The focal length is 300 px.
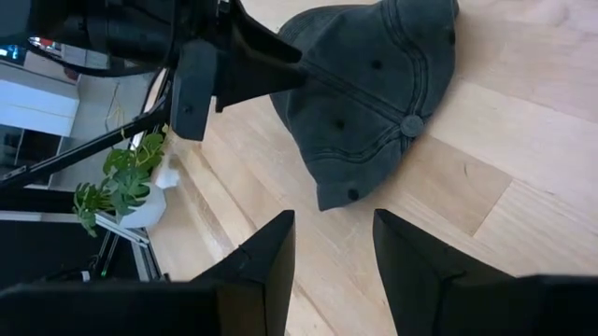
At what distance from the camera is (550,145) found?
18.3cm

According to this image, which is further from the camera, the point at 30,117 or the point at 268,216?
the point at 30,117

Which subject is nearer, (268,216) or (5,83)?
(268,216)

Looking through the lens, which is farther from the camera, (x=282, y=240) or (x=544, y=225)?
(x=544, y=225)

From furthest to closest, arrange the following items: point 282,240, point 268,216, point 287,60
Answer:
point 268,216 → point 287,60 → point 282,240

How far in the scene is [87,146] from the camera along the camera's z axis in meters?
0.555

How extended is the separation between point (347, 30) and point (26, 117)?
19.247 ft

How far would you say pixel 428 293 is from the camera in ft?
0.214

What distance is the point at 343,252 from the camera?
0.905 feet

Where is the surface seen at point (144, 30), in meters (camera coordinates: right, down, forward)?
(-0.102, -0.091, 0.196)

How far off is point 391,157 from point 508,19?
0.125m

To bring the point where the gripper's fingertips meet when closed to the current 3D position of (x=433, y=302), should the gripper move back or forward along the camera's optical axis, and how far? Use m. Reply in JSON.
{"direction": "back", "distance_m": 0.045}

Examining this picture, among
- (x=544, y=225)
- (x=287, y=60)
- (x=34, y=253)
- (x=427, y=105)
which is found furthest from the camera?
(x=34, y=253)

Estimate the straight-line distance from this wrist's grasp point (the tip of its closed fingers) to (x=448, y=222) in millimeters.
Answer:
146

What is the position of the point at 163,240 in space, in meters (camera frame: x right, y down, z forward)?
(-0.250, 0.130, 0.554)

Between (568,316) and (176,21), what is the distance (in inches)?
9.06

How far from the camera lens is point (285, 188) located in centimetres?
34.5

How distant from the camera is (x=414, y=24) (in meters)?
0.224

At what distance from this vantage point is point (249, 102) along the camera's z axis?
0.428 metres

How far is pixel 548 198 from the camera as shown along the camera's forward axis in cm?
17.9

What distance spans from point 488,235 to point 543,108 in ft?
0.287

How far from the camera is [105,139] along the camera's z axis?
1.855ft

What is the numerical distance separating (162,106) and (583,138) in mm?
616

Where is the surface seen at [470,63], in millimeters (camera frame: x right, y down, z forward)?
(127, -79, 224)

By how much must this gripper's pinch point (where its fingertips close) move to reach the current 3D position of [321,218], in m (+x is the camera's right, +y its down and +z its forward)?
(0.011, 0.030, 0.191)

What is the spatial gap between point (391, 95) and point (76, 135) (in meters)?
5.994

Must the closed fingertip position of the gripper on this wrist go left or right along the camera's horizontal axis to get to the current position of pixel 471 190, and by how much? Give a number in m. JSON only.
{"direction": "right", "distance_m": 0.109}
